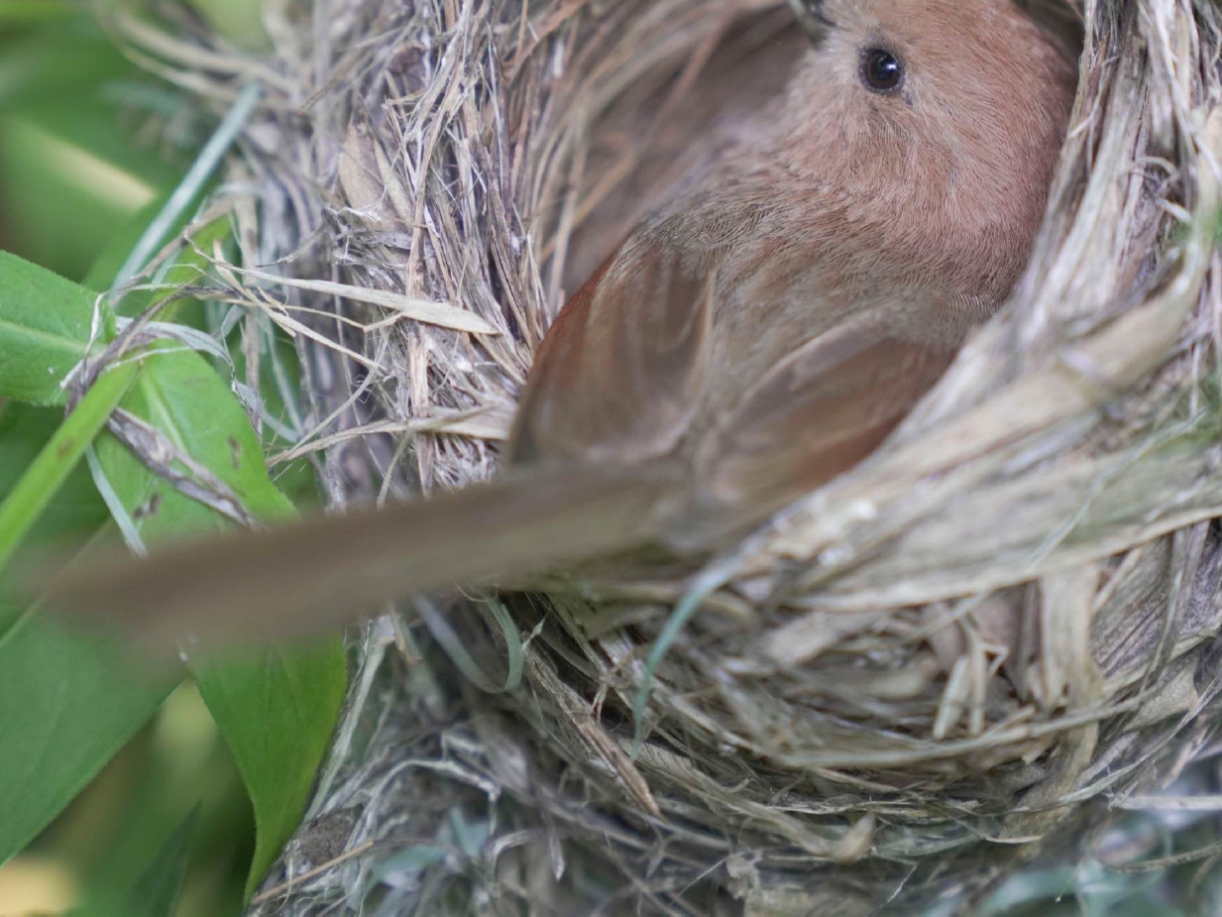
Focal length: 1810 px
The small brown bird at (709, 326) has a depth from the camera of 149 millimeters.
The Euclidean distance from the small brown bird at (709, 326) to the spot at (1100, 489) measures 39 millimeters.
The distance from the spot at (1159, 492) to the broad green leaf at (258, 680) is 62 millimeters.
